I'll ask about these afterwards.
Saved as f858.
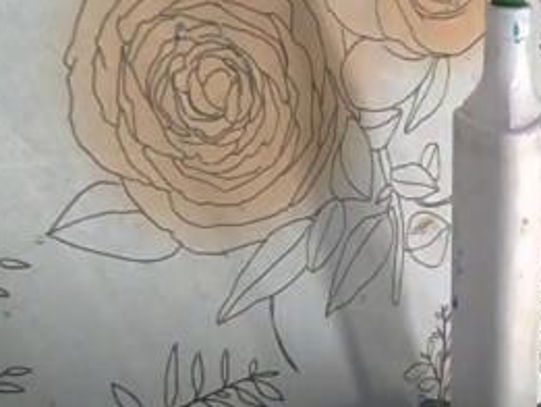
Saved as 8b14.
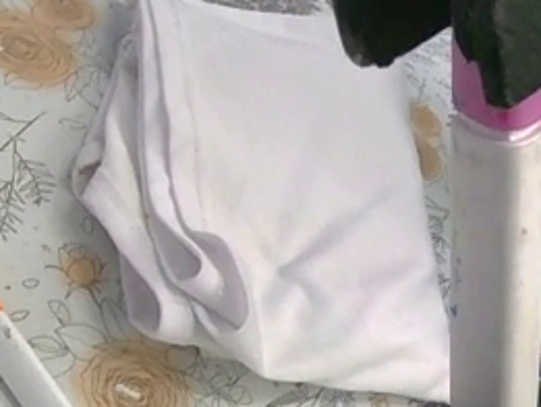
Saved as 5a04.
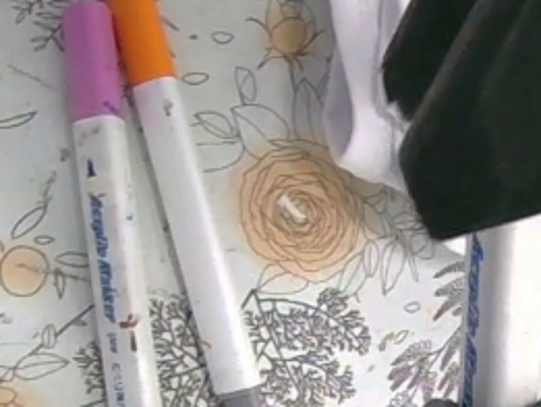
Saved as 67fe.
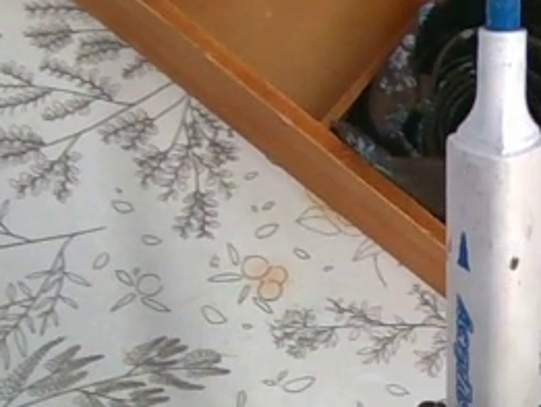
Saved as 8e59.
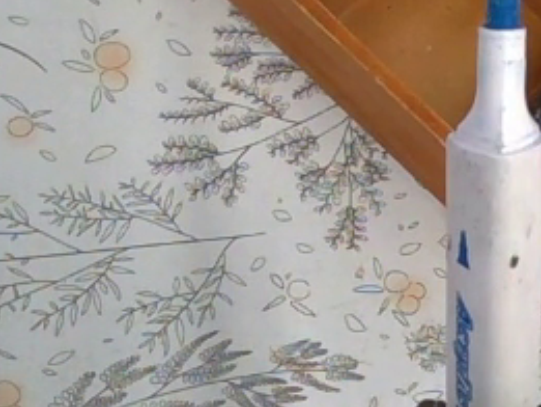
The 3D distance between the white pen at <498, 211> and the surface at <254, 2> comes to 26.5 centimetres.
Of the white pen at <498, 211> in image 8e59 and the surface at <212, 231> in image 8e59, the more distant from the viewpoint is the surface at <212, 231> in image 8e59.
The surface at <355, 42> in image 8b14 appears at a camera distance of 10.1 centimetres.
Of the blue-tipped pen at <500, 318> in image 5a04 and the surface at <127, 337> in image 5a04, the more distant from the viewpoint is the surface at <127, 337> in image 5a04.
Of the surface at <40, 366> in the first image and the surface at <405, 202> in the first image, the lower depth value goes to the surface at <40, 366> in the first image.
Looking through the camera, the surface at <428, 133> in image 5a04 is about 10.4 centimetres away.
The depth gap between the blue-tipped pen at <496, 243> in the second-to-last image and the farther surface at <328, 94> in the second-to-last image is 24.5 centimetres.
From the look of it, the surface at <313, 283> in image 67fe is 33.6 centimetres from the camera.
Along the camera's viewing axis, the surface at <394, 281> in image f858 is 14.1 centimetres out.
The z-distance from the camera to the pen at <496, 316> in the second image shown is 11.0 centimetres.
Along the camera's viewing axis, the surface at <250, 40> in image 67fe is 35.4 centimetres out.
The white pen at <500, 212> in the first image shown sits 10.6 centimetres from the camera.
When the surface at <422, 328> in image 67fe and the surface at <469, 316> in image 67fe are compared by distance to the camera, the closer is the surface at <469, 316> in image 67fe.
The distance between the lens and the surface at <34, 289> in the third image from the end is 24.7 centimetres.
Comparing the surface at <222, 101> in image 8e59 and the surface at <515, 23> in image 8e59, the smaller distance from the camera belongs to the surface at <515, 23> in image 8e59.
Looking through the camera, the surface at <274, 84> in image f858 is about 12.8 centimetres away.
